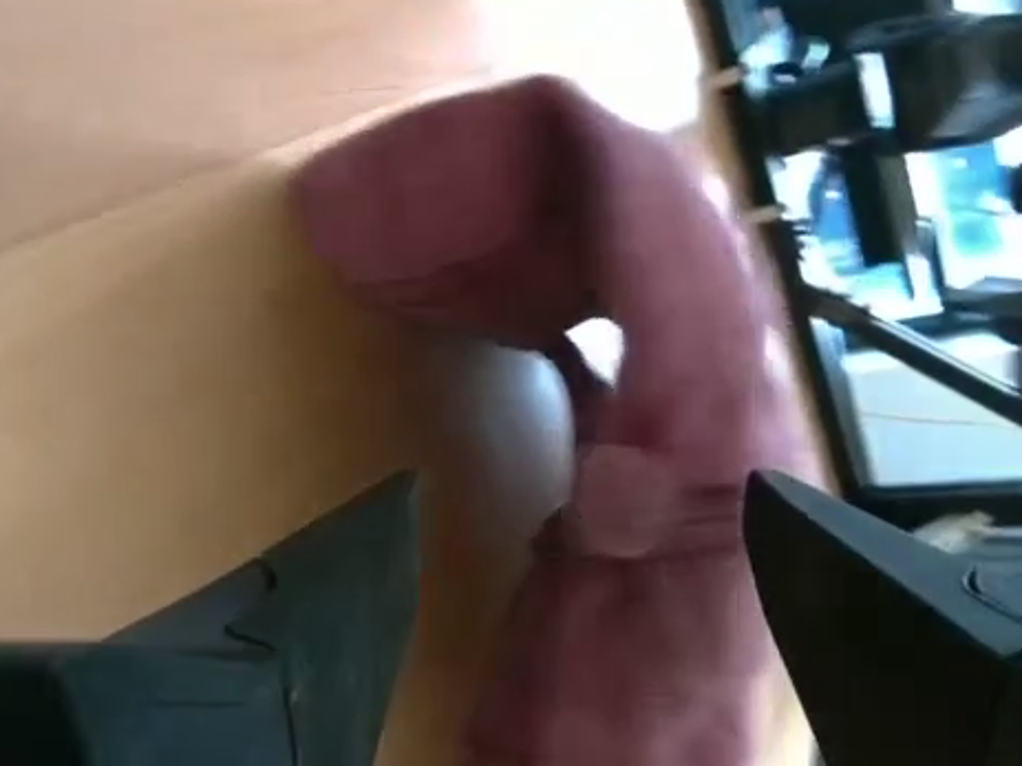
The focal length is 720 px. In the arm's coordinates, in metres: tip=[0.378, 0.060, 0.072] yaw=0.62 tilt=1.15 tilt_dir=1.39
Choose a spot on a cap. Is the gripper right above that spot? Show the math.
Cap: pixel (667, 369)
Where the gripper would land: (254, 530)
Gap right in the picture ≈ 0.032 m
Gap up in the picture ≈ 0.030 m
Picture right, in the arm's axes = (cos(yaw), sin(yaw)) = (cos(0.62), sin(0.62)) = (0.814, 0.581)
Picture up, in the arm's axes = (-sin(yaw), cos(yaw)) = (-0.581, 0.814)
Move = gap right × picture right + gap up × picture up = 0.032 × (0.814, 0.581) + 0.030 × (-0.581, 0.814) = (0.009, 0.043) m
Target = tip + move = (0.378, 0.060) + (0.009, 0.043) = (0.387, 0.103) m
Distance to move = √(0.009² + 0.043²) = 0.044 m
Lined up (within 0.02 m)? 0.044 ≥ 0.02, so no
